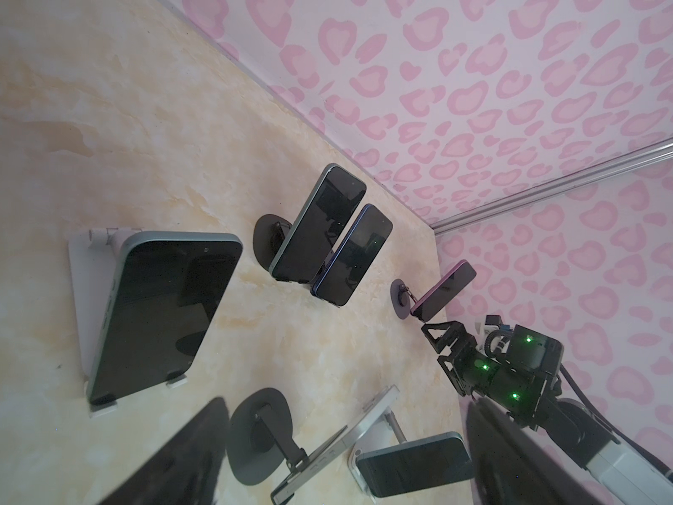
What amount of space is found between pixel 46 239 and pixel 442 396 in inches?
28.98

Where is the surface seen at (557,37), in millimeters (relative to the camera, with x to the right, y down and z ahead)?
(351, -317, 432)

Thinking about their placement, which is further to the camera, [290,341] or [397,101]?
[397,101]

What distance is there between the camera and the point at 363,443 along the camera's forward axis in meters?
0.43

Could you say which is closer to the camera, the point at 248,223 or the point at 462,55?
the point at 248,223

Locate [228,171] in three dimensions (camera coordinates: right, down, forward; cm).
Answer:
(-13.9, -9.8, 37.1)

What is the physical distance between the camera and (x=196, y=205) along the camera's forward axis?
0.33m

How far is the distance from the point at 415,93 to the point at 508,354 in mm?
453

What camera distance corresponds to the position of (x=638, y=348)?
0.59 metres

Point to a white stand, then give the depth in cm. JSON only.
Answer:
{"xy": [81, 270], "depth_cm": 23.4}

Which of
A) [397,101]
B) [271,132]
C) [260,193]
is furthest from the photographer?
[397,101]

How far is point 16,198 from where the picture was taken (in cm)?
22.2

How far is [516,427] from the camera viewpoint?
7.4 centimetres

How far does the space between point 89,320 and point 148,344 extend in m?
0.07

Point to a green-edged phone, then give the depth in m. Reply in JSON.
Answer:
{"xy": [160, 314], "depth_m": 0.197}

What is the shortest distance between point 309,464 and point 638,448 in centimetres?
44.2

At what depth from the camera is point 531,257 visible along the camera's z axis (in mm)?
763

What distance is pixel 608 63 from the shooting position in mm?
467

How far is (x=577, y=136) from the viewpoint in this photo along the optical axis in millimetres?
609
